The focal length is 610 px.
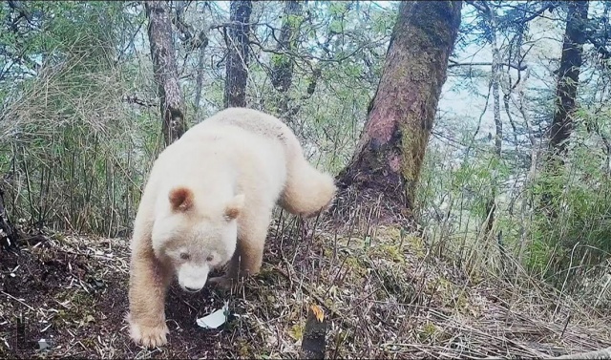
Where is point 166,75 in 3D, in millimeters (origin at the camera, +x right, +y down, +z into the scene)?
(-938, -703, 4148)

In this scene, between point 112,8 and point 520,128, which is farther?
point 520,128

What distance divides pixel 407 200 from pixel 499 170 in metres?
0.90

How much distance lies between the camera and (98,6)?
3.51 m

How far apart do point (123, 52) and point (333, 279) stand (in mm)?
2053

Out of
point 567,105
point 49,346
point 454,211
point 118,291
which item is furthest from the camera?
point 567,105

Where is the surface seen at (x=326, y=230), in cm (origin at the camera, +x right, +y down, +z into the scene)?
(15, 35, 427)

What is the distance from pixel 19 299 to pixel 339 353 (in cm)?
152

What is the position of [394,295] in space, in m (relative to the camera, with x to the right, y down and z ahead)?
(0.51, 0.66, 3.50)

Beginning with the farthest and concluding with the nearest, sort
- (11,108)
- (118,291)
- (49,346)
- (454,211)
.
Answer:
(454,211) → (11,108) → (118,291) → (49,346)

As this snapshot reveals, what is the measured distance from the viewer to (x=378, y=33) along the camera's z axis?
589 cm

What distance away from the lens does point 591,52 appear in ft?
17.7

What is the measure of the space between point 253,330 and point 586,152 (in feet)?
10.8

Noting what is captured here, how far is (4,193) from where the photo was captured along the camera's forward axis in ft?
12.2

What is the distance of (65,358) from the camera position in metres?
2.59

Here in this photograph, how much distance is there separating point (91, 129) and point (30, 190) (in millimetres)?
588

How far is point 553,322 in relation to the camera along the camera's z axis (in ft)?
11.7

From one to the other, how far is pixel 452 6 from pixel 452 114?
2583 mm

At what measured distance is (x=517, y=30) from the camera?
5.60 m

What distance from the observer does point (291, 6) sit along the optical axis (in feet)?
18.7

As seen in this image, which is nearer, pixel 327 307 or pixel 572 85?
pixel 327 307

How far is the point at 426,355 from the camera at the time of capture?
2881 millimetres

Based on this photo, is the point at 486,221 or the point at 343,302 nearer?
the point at 343,302
